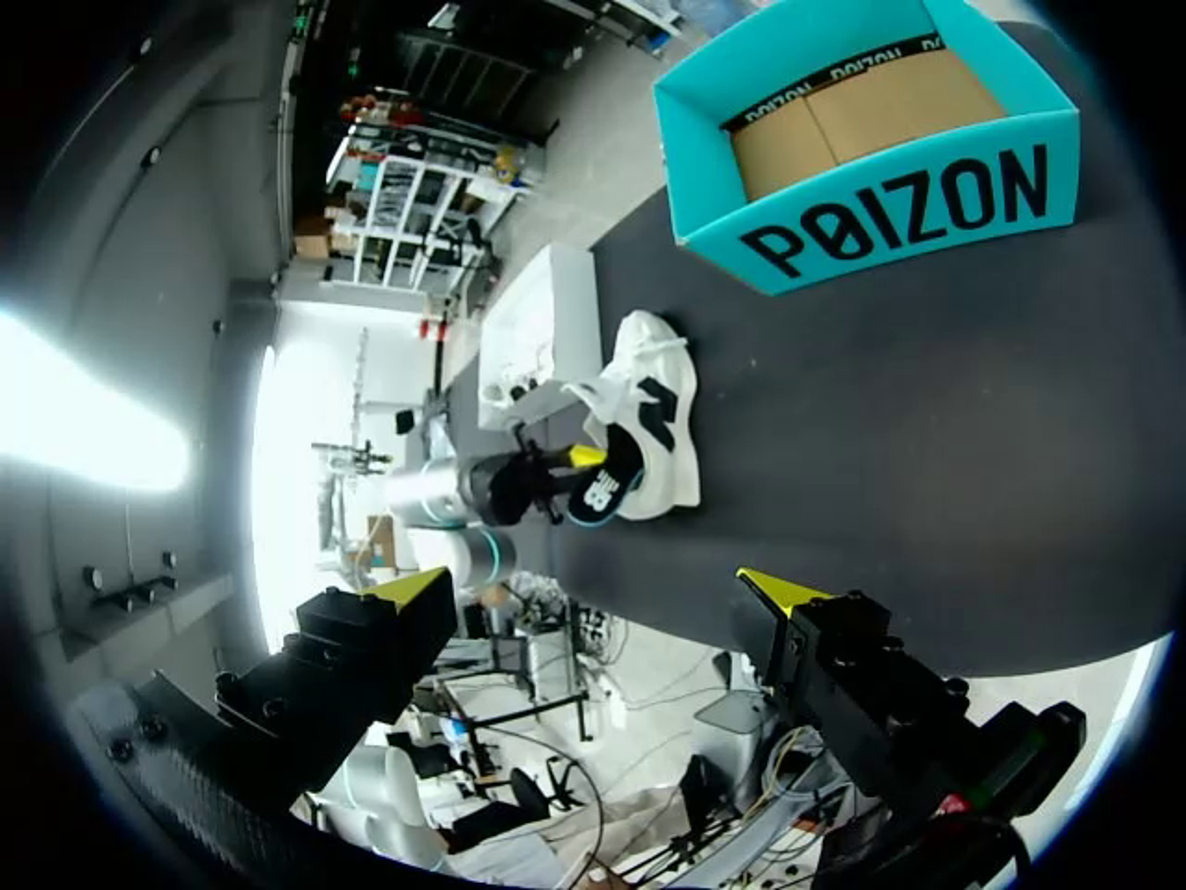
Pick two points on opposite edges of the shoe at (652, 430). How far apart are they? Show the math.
Actual size ≈ 24.5 cm
Endpoints: (615, 337), (682, 505)
Size in the image = sqrt((682 - 615)^2 + (505 - 337)^2) = 181 px
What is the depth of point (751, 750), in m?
0.776
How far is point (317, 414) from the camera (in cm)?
383.6
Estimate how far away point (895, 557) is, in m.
0.277
